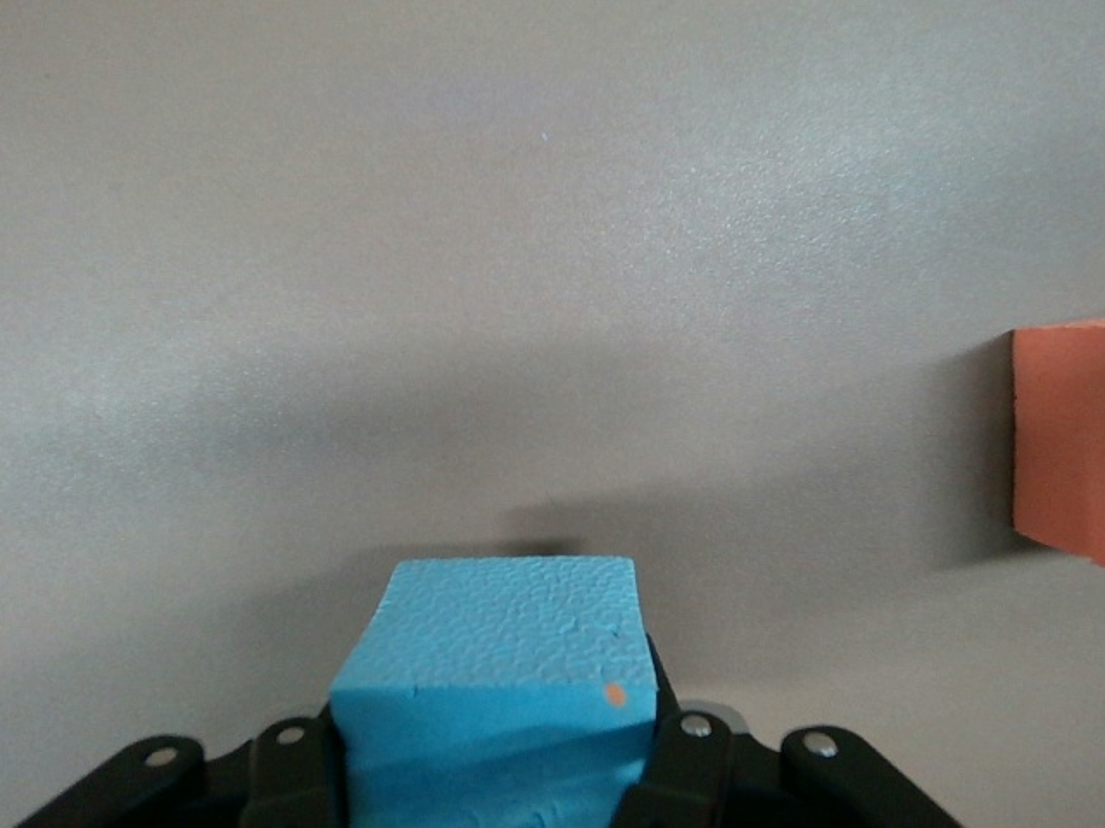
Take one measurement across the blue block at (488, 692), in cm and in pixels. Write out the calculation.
Real span ≈ 5.8 cm
Edge pixels: (332, 692), (655, 692)
Apparent span = 655 - 332 = 323 px
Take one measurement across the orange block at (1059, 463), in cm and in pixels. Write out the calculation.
Real span ≈ 6.1 cm
Edge pixels: (1059, 325), (1059, 547)
Apparent span = 547 - 325 = 222 px
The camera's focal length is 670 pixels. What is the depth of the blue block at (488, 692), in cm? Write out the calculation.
Distance = focal length × real span / apparent span = 670 × 5.8 / 323 = 12.0 cm
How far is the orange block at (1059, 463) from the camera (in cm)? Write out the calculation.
Distance = focal length × real span / apparent span = 670 × 6.1 / 222 = 18.4 cm
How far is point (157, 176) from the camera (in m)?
0.194
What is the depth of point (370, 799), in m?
0.119
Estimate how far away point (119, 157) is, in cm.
19.3
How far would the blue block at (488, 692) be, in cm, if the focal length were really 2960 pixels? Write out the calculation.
Distance = focal length × real span / apparent span = 2960 × 5.8 / 323 = 53.2 cm
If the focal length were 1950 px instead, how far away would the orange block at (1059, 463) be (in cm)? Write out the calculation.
Distance = focal length × real span / apparent span = 1950 × 6.1 / 222 = 53.6 cm
